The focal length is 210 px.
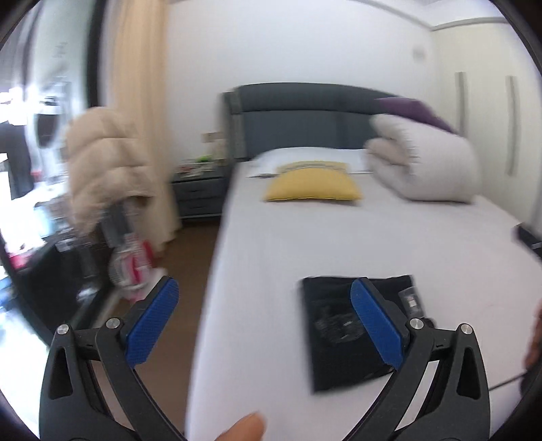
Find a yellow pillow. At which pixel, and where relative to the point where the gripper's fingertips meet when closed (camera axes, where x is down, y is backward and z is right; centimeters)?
(312,184), offset (-17.4, -72.1, 20.0)

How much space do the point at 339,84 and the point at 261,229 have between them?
1482mm

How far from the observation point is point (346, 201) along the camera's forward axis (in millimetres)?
871

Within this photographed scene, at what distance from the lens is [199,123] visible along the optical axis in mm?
1690

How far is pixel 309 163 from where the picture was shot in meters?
0.99

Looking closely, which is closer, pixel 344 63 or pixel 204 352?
pixel 204 352

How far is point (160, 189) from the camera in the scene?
1.62m

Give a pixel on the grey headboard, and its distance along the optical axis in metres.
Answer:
(305, 115), 1.521 metres

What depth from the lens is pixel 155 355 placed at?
81.8cm

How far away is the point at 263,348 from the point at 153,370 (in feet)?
2.78

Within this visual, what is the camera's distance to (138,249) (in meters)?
1.20

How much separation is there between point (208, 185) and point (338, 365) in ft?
5.06

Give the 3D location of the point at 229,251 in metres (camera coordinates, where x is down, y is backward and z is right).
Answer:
(0.096, -0.608, -0.098)

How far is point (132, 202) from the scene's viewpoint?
3.603 feet

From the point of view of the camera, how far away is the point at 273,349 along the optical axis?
33.2cm

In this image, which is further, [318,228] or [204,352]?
[318,228]

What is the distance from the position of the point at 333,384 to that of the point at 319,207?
68.5cm

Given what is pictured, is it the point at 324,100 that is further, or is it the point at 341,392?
the point at 324,100

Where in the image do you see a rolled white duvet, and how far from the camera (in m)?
(423, 162), 0.684 m

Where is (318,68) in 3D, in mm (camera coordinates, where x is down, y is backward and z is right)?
(-1265, -1417, 464)
